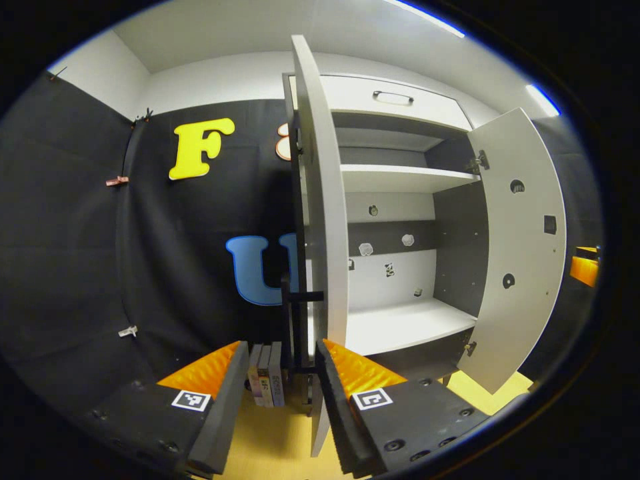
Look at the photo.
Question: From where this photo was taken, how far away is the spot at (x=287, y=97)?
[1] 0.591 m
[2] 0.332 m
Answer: 2

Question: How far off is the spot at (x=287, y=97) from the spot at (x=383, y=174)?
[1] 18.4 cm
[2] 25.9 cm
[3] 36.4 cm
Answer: 2

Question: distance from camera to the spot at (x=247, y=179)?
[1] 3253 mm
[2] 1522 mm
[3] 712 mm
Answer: 3

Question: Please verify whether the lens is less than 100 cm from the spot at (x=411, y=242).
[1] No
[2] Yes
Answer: 2

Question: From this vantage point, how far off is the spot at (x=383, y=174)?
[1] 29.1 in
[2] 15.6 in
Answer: 2

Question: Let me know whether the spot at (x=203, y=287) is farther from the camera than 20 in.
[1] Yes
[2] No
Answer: 1

